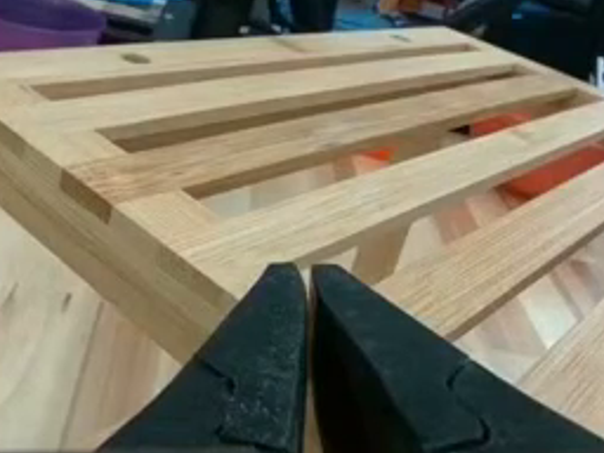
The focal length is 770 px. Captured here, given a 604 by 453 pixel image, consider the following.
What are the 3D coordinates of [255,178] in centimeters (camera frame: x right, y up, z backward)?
(-1.1, 1.1, -17.8)

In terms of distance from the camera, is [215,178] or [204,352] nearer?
[204,352]

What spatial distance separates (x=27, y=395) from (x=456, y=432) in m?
0.30

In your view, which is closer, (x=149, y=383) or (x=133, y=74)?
(x=133, y=74)

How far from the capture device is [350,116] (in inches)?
8.79

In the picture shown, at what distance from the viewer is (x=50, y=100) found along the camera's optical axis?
179mm

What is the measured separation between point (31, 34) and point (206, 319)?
607 mm

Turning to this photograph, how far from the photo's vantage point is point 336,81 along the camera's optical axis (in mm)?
241

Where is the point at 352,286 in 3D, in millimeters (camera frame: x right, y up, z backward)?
(6, -7, -98)

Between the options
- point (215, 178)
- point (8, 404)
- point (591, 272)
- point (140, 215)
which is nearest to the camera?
point (140, 215)

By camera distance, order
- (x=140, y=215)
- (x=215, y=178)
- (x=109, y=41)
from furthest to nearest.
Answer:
(x=109, y=41) → (x=215, y=178) → (x=140, y=215)

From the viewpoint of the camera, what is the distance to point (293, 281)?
0.10 m

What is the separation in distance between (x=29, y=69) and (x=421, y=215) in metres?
0.10

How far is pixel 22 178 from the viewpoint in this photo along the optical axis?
15.7 cm

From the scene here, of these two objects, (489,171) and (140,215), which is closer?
(140,215)

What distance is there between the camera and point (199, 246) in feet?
0.46

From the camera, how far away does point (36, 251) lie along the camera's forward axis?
417 mm

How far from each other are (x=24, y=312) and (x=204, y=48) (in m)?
0.20

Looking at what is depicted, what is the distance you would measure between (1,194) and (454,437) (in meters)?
0.13

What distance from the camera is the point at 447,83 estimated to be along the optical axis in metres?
0.29

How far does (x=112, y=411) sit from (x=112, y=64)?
178mm

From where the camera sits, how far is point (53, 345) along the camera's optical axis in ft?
1.17

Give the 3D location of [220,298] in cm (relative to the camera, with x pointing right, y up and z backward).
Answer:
(-1.4, -1.2, -13.0)
